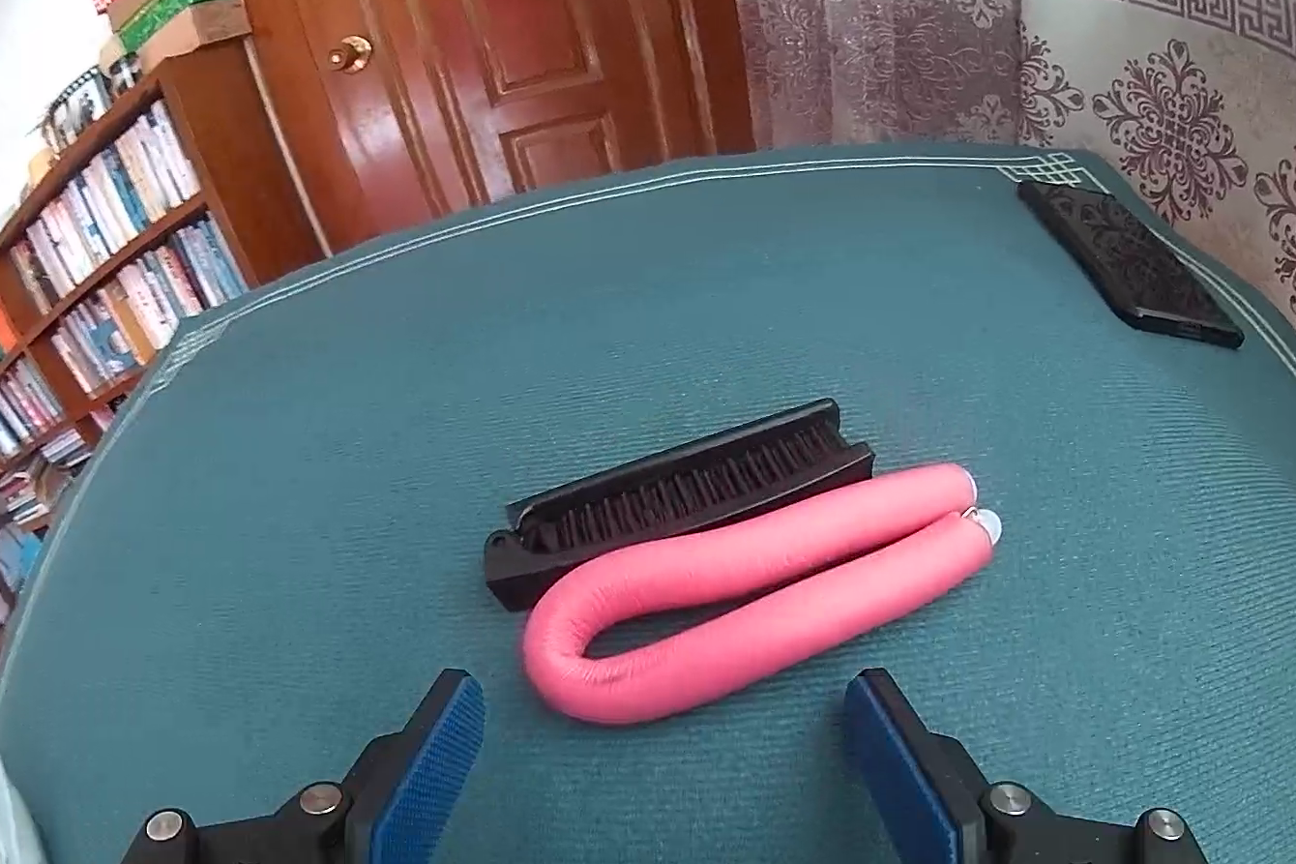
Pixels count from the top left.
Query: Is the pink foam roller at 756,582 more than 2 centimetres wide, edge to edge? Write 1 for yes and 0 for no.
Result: 1
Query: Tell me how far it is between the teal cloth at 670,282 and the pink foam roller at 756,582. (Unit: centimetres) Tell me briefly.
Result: Looks like 16.5 centimetres.
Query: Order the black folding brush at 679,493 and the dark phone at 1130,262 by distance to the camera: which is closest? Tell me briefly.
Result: Pretty sure it's the black folding brush.
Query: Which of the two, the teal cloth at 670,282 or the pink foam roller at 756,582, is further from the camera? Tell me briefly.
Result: The teal cloth, it's more distant.
